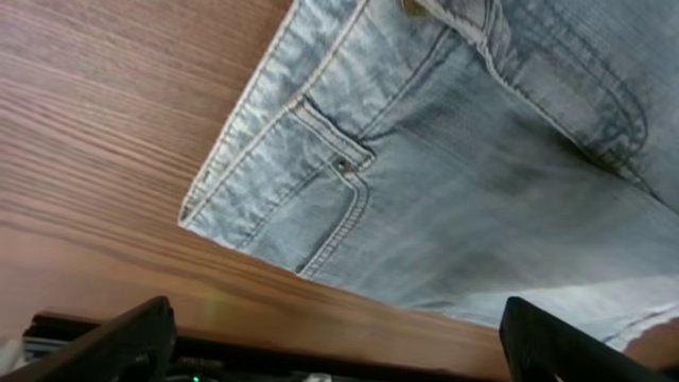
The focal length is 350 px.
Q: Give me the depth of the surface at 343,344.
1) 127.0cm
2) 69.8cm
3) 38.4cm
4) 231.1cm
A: 3) 38.4cm
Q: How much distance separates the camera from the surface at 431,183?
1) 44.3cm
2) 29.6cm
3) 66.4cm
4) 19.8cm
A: 4) 19.8cm
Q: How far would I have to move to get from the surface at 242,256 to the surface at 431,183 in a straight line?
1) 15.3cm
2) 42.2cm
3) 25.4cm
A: 1) 15.3cm
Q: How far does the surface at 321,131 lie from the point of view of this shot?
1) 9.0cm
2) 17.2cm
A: 2) 17.2cm
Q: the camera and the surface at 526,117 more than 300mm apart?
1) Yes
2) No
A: 2) No
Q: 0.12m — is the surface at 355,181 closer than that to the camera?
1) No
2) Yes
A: 1) No
